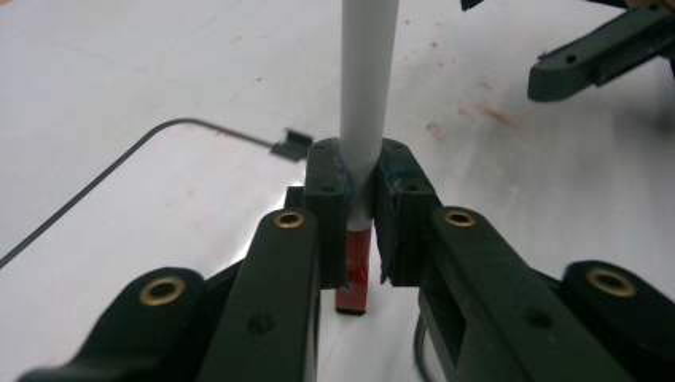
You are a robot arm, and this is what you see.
The spot at x=93, y=196 is at a depth of 159 millimetres.
The white marker at x=365, y=88 appears at a camera distance of 79 millimetres.
The white marker at x=365, y=88 and the spot at x=631, y=174 sit about 197 millimetres from each other.
The spot at x=312, y=258 lies at a distance from the spot at x=527, y=43 of about 306 millimetres.
Looking through the camera, the spot at x=527, y=43 is about 284 millimetres away.
The distance between the camera and the spot at x=312, y=258 comes out to 61 millimetres.
The range from the camera to the spot at x=16, y=124 is 189 millimetres.
From the lens, the spot at x=29, y=225 is about 149 millimetres away.
